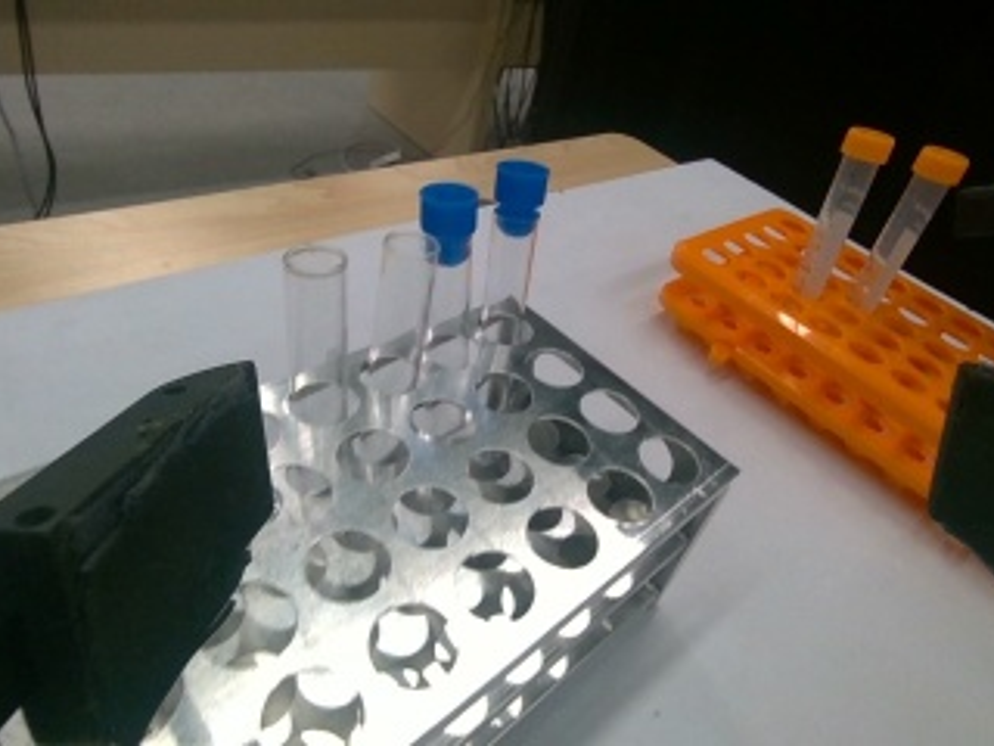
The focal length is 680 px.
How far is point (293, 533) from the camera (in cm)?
15.2
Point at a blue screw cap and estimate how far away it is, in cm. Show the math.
Location: (448, 197)
Edge pixels: (448, 184), (448, 265)
Span in the image = 265 − 184 = 81 px
True span ≈ 2.2 cm
Distance from the camera = focal length × true span ÷ span in the image = 680 × 2.2 ÷ 81 = 18.5 cm
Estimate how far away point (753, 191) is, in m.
0.57
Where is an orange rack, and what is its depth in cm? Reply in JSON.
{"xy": [849, 365], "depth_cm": 31.1}
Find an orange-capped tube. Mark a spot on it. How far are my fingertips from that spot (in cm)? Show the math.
Where the fingertips would meet: pixel (587, 385), depth ≈ 11.2 cm
Orange-capped tube: pixel (868, 147), depth ≈ 30.6 cm
Forward = object depth − fingertip depth = 30.6 − 11.2 = 19.4 cm
Right of the fingertips ≈ 14.6 cm
Down from the fingertips ≈ -10.5 cm
Total distance = √(forward² + right² + down²) = √(19.4² + 14.6² + (-10.5)²) = 26.5 cm
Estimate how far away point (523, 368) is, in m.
0.21
